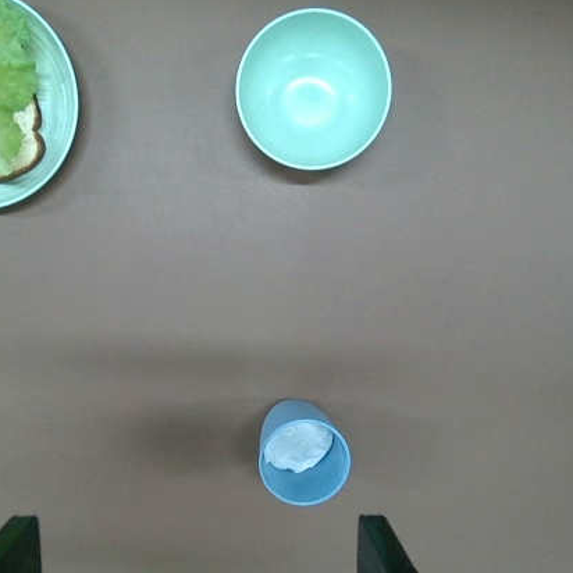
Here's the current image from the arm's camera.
You're trying to reach the greyer blue cup at pixel 303,454. Move left or right?
A) left B) right
Answer: B
Give the along-axis distance from the fingertip plane to the greyer blue cup at pixel 303,454.
A) 216 millimeters B) 618 millimeters C) 365 millimeters
Answer: C
